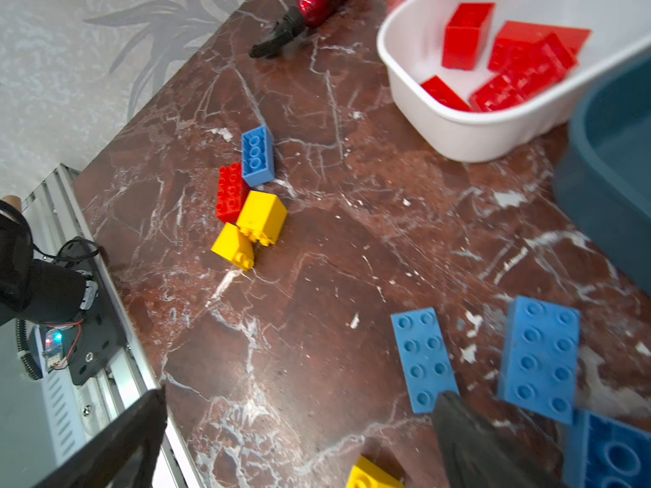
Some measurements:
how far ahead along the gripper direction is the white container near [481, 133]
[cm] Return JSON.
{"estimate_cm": 15.3}
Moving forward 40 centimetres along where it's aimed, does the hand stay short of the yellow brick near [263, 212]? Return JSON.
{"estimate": false}
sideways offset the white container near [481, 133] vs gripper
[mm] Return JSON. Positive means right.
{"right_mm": 139}
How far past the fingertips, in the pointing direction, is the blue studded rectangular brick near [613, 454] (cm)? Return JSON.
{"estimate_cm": 2.0}
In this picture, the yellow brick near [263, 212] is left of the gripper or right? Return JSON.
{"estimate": "left"}
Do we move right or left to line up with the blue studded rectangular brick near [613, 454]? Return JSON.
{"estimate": "right"}
